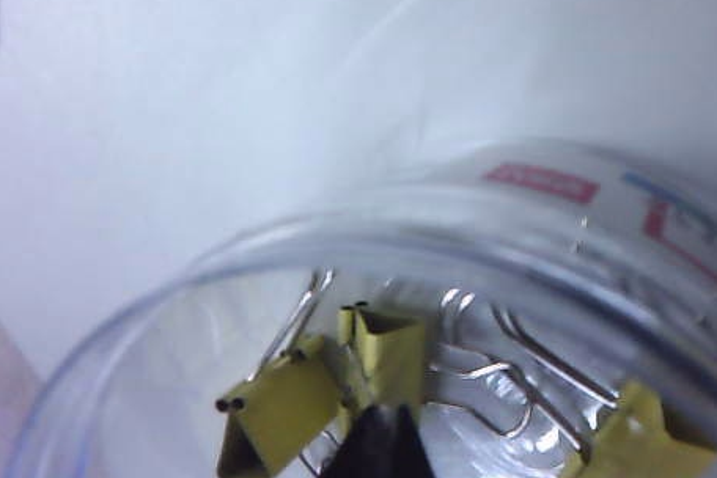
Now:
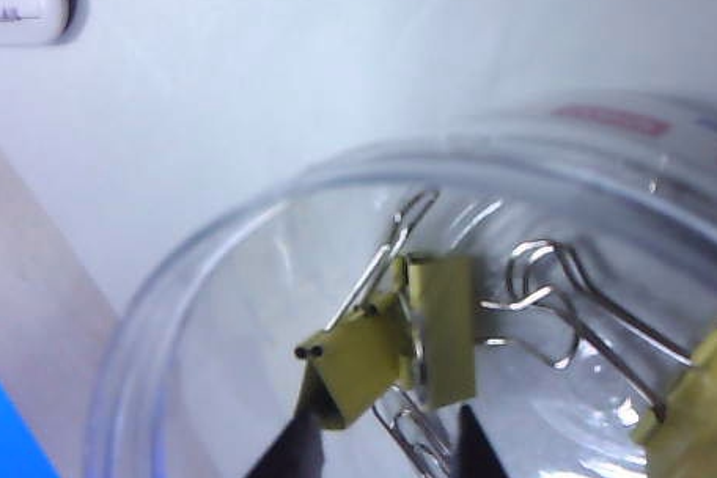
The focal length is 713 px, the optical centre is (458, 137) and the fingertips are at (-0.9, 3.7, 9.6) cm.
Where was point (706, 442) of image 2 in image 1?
out of view
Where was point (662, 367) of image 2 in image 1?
[588, 409]
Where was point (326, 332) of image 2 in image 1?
[248, 383]
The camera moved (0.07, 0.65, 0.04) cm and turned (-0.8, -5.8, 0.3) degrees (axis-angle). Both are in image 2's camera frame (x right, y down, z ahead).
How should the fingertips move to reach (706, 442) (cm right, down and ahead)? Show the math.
Same point in image 1: out of view, so can't triangulate
Estimated depth ~ 10.9 cm
Right of the camera = (x - centre x) * depth / focal length = (706 - 458) * 10.9 / 713 = 3.8 cm
Down from the camera = (y - centre y) * depth / focal length = (442 - 137) * 10.9 / 713 = 4.7 cm
From the fingertips = (right, down, depth) - fingertips = (3.8, 4.7, 10.9) - (-0.9, 3.7, 9.6) = (4.7, 1.0, 1.3) cm
Between the fingers? maybe
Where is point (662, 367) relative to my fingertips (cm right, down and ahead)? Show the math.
Same point in image 1: (588, 409)
Lens distortion: small
With the camera's turn undone = (588, 409) rotated by (0.8, 5.8, -0.3) degrees = (665, 403)
Shift in y = 403 - 367 = 36 px
Pixels from centre = 403 - 137 = 266 px
Depth = (focal length * move down - pixels from centre * move ahead) / shift = (713 * 0.65 - 266 * 0.04) / 36 = (463.45 - 10.64) / 36 = 452.81 / 36 = 12.6 cm
Right of the camera = (x - centre x) * depth / focal length = (662 - 458) * 12.6 / 713 = 3.6 cm
Down from the camera = (y - centre y) * depth / focal length = (367 - 137) * 12.6 / 713 = 4.1 cm
From the fingertips = (right, down, depth) - fingertips = (3.6, 4.1, 12.6) - (-0.9, 3.7, 9.6) = (4.5, 0.4, 3.0) cm
Between the fingers? no
